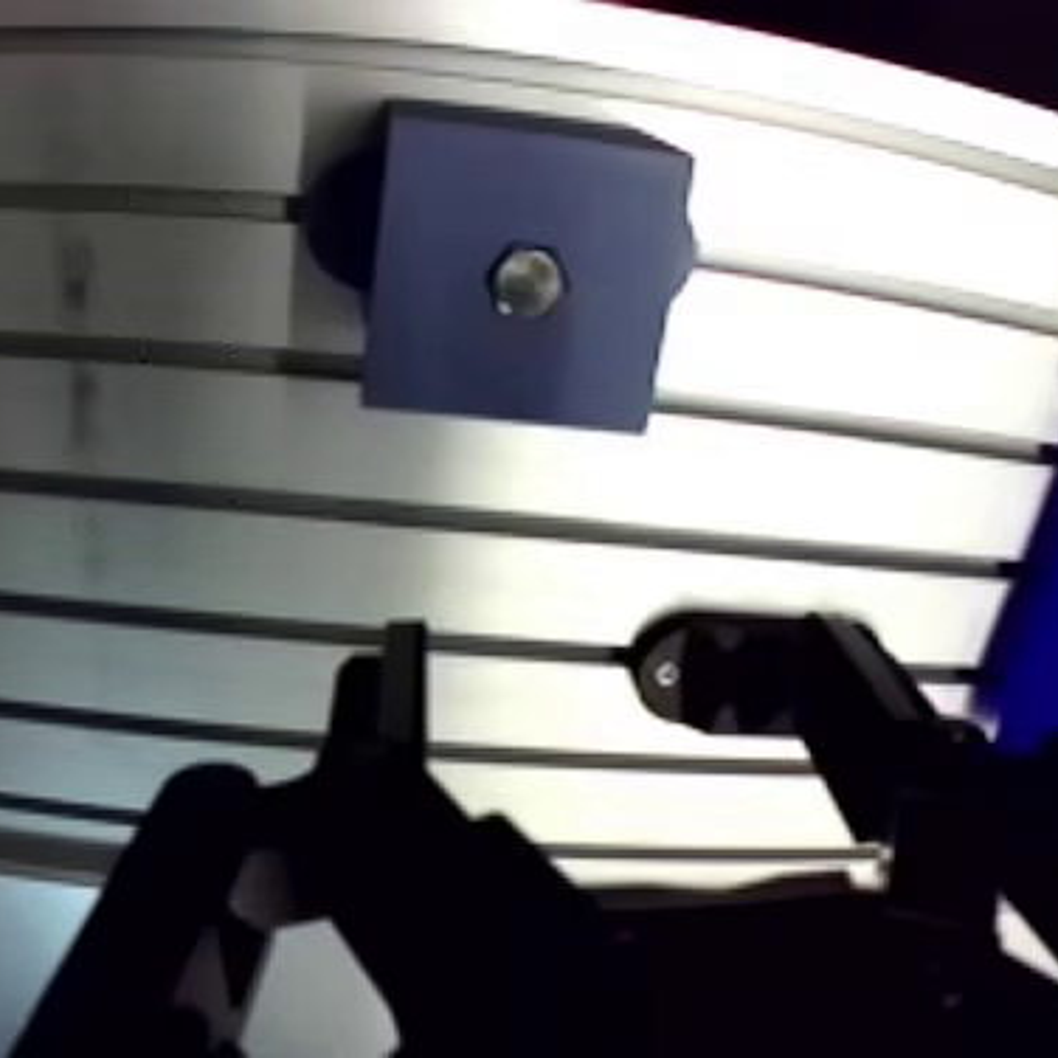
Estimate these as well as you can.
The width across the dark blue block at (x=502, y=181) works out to 8 cm.
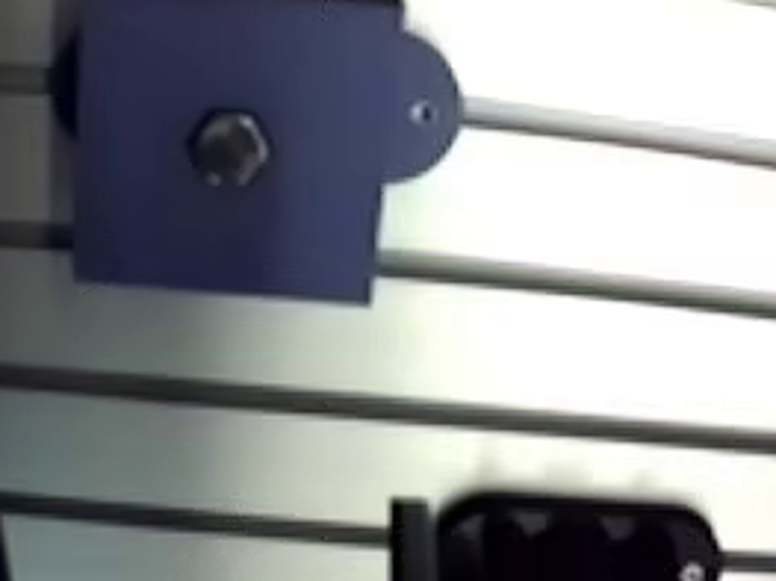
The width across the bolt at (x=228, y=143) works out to 2 cm.
